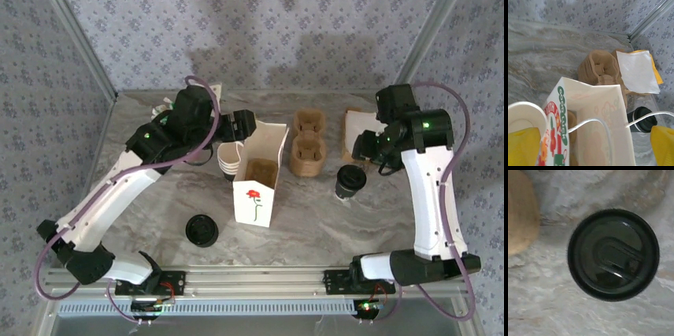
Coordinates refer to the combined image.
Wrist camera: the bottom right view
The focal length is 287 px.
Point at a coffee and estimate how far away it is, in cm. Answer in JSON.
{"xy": [612, 255], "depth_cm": 26.1}
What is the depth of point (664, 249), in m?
0.380
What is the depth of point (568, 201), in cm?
38.2
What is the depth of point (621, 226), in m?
0.260
